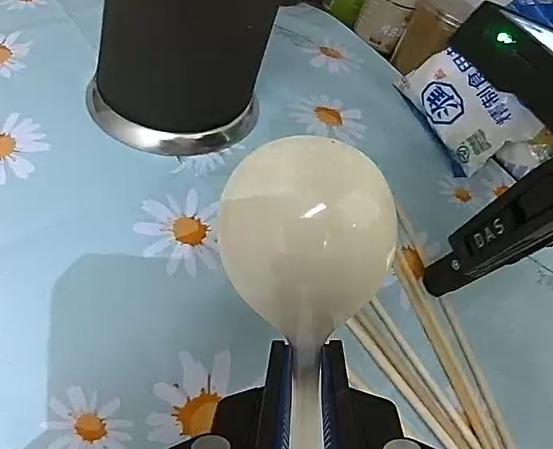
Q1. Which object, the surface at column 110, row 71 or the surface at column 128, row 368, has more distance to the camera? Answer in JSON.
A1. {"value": "surface at column 110, row 71"}

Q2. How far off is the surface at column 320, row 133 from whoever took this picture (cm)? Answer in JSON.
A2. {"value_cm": 34.0}

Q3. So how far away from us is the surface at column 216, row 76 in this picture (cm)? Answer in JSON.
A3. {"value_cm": 26.9}

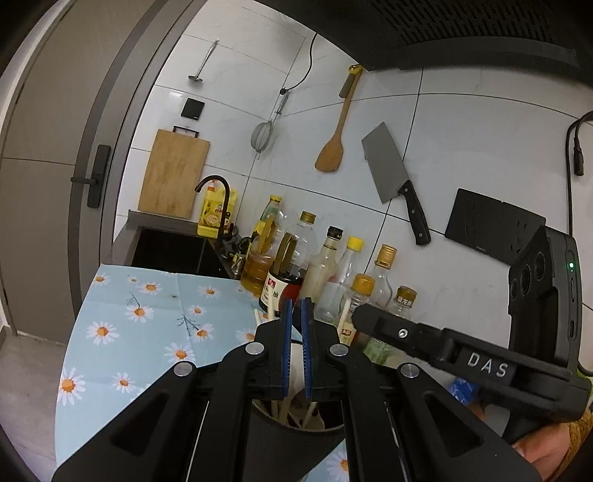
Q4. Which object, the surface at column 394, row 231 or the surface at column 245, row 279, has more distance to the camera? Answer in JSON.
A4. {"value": "surface at column 245, row 279"}

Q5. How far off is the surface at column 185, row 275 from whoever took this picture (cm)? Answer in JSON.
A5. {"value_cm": 56.7}

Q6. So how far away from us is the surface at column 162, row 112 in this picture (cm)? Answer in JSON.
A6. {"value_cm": 72.8}

